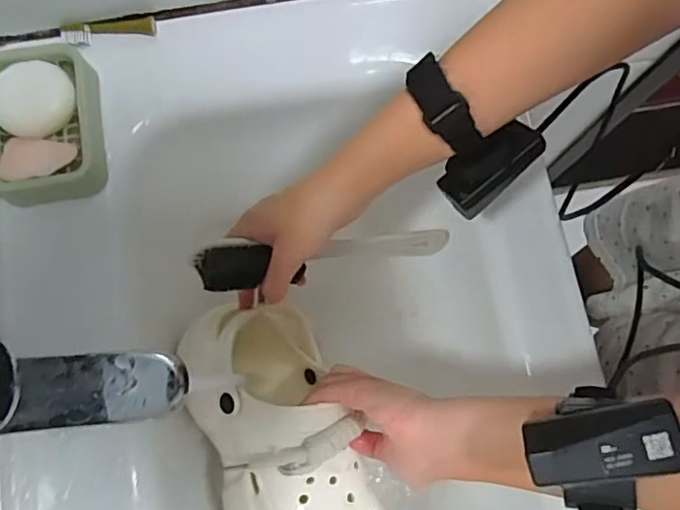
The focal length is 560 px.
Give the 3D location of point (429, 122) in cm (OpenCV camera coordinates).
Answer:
(5.5, -8.2, 34.8)

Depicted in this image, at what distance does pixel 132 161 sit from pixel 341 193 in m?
0.212

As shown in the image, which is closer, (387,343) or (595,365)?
(595,365)

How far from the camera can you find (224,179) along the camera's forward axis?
0.500 metres

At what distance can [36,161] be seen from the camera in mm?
429

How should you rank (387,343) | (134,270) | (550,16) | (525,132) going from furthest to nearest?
(387,343), (134,270), (525,132), (550,16)

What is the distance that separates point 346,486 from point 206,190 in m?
0.273

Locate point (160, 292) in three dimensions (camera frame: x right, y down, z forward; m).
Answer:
(-0.153, 0.032, 0.473)

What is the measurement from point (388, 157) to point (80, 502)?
0.347 m

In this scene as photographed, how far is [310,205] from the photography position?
0.376 meters

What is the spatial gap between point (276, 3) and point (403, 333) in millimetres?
327

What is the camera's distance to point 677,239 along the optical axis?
1.729 feet

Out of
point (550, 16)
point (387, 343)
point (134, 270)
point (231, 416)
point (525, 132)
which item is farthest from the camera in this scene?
point (387, 343)

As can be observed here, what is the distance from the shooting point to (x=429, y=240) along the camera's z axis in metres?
0.497

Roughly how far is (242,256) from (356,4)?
0.268 meters

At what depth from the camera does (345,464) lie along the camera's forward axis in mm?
425

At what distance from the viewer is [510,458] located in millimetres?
321

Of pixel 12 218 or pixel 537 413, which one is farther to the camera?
pixel 12 218

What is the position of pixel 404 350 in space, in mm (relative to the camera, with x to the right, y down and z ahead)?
(62, 92, 545)

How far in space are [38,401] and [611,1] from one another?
363mm

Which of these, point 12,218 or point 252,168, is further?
point 252,168

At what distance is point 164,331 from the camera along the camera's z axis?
466 mm

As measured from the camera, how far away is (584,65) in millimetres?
326
